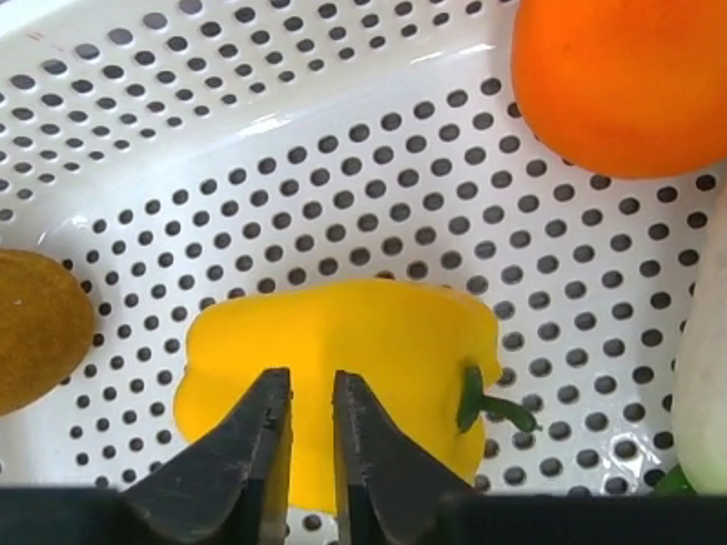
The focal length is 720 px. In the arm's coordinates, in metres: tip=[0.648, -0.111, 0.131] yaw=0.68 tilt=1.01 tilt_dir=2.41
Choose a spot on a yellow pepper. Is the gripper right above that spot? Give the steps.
Yellow pepper: at (421, 341)
Spot straight below the gripper: (387, 390)
Error right in the picture ≈ 0.019 m
Error up in the picture ≈ 0.013 m
Picture right, in the arm's axes = (cos(yaw), sin(yaw)) = (cos(0.68), sin(0.68)) = (0.778, 0.629)
Picture up, in the arm's axes = (-sin(yaw), cos(yaw)) = (-0.629, 0.778)
Move = error right × picture right + error up × picture up = 0.019 × (0.778, 0.629) + 0.013 × (-0.629, 0.778) = (0.007, 0.022) m
Goal = tip + move = (0.648, -0.111) + (0.007, 0.022) = (0.655, -0.089) m
Length of the move = √(0.007² + 0.022²) = 0.023 m
Lined up (within 0.02 m)? 0.023 ≥ 0.02, so no
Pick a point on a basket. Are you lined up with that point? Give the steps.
Basket: at (255, 102)
Spot straight below the gripper: (387, 390)
Error right in the picture ≈ -0.045 m
Error up in the picture ≈ 0.102 m
Picture right, in the arm's axes = (cos(yaw), sin(yaw)) = (cos(0.68), sin(0.68)) = (0.778, 0.629)
Picture up, in the arm's axes = (-sin(yaw), cos(yaw)) = (-0.629, 0.778)
Move = error right × picture right + error up × picture up = -0.045 × (0.778, 0.629) + 0.102 × (-0.629, 0.778) = (-0.099, 0.051) m
Goal = tip + move = (0.648, -0.111) + (-0.099, 0.051) = (0.549, -0.060) m
Length of the move = √((-0.099)² + 0.051²) = 0.111 m
Lined up (within 0.02 m)? 0.111 ≥ 0.02, so no
